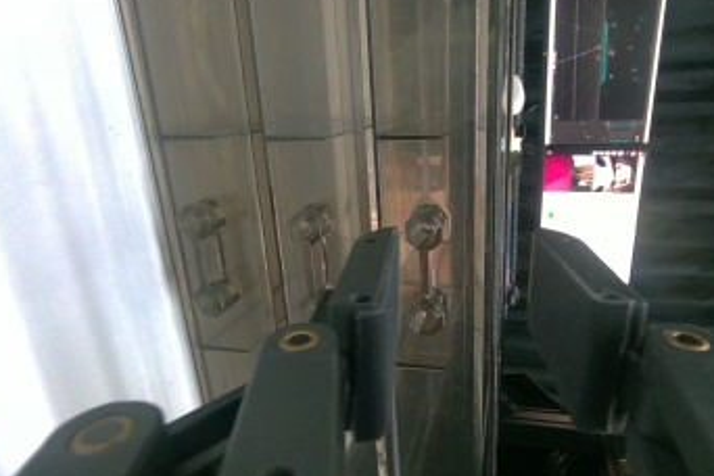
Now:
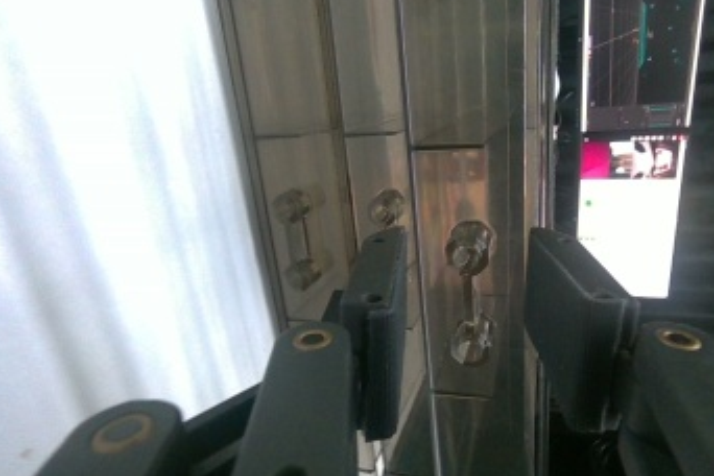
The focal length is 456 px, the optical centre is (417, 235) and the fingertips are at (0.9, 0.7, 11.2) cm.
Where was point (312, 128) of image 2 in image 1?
[228, 129]
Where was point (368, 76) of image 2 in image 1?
[301, 76]
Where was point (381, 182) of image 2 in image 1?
[309, 193]
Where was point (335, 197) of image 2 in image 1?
[254, 209]
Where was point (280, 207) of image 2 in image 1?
[187, 220]
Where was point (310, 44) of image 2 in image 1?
[223, 31]
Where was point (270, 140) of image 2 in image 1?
[178, 142]
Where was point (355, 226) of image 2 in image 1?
[279, 242]
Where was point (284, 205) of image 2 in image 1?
[192, 218]
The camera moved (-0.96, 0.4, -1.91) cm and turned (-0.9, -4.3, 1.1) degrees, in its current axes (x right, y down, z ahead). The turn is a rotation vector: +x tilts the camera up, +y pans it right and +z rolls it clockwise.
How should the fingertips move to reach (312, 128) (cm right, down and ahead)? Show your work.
Match in image 1: (228, 129)
Lens distortion: small
Without the rotation = (228, 129) rotated by (0.9, 4.3, -1.1) degrees = (264, 128)
Shift in x = 264 − 312 = -48 px
Pixels from centre = 264 − 417 = -153 px
Depth = (focal length × move right − pixels from centre × move ahead) ÷ shift = (456 × (-0.96) − (-153) × (-1.91)) ÷ (-48) = (-437.76 − 292.23) ÷ (-48) = -729.99 ÷ (-48) = 15.2 cm
Right of the camera = (x − centre x) × depth ÷ focal length = (312 − 417) × 15.2 ÷ 456 = -3.5 cm
Down from the camera = (y − centre y) × depth ÷ focal length = (128 − 235) × 15.2 ÷ 456 = -3.6 cm
From the fingertips = (right, down, depth) − fingertips = (-3.5, -3.6, 15.2) − (0.9, 0.7, 11.2) = (-4.4, -4.3, 4.0) cm
Would closing now pinch that exact spot? no
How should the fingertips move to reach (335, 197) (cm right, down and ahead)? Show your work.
Match in image 1: (254, 209)
Lens distortion: small
Without the rotation = (254, 209) rotated by (0.9, 4.3, -1.1) degrees = (291, 205)
Shift in x = 291 − 335 = -44 px
Pixels from centre = 291 − 417 = -126 px
Depth = (focal length × move right − pixels from centre × move ahead) ÷ shift = (456 × (-0.96) − (-126) × (-1.91)) ÷ (-44) = (-437.76 − 240.66) ÷ (-44) = -678.42 ÷ (-44) = 15.4 cm
Right of the camera = (x − centre x) × depth ÷ focal length = (335 − 417) × 15.4 ÷ 456 = -2.8 cm
Down from the camera = (y − centre y) × depth ÷ focal length = (197 − 235) × 15.4 ÷ 456 = -1.3 cm
From the fingertips = (right, down, depth) − fingertips = (-2.8, -1.3, 15.4) − (0.9, 0.7, 11.2) = (-3.7, -2.0, 4.2) cm
Would closing now pinch that exact spot? no
